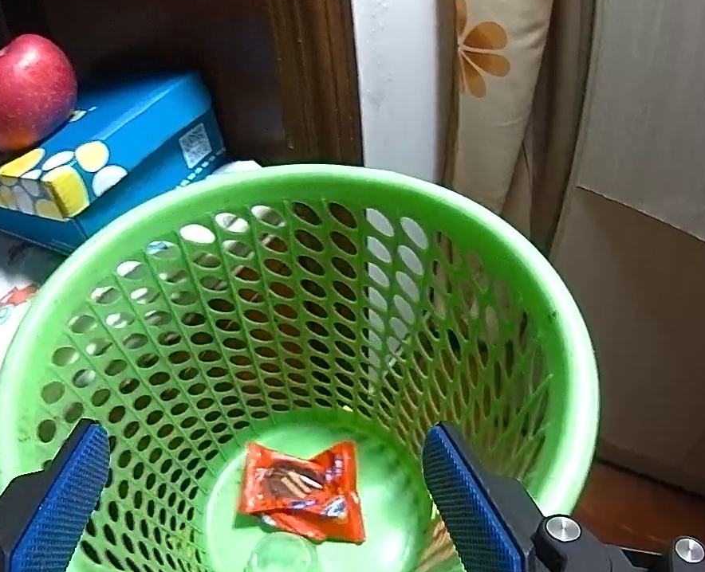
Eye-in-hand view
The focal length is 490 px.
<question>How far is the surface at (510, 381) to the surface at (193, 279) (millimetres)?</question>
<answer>Around 205 mm.</answer>
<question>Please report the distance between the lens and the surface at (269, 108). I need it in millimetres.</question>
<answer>About 351 mm from the camera.</answer>
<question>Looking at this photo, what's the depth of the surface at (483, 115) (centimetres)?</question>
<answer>It's about 59.1 cm away.</answer>
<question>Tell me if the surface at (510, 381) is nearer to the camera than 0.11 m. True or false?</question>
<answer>false</answer>
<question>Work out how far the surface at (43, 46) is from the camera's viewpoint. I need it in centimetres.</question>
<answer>It's 27.4 cm away.</answer>
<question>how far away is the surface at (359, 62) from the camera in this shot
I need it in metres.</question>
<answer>Around 0.436 m.</answer>
